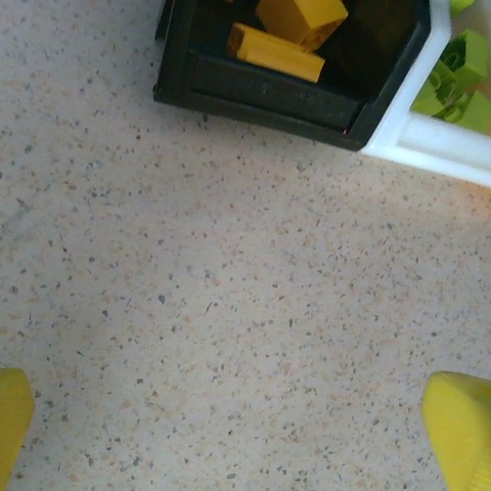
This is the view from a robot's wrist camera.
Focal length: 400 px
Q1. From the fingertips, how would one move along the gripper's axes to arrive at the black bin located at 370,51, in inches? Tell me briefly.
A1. 3.1 inches to the right, 2.7 inches up and 6.8 inches forward.

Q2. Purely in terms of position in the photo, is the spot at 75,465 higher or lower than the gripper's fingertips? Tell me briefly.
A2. In the photo, the spot at 75,465 appears lower than the gripper's fingertips.

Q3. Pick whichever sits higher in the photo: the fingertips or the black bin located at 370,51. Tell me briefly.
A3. The black bin located at 370,51 is higher in the photo.

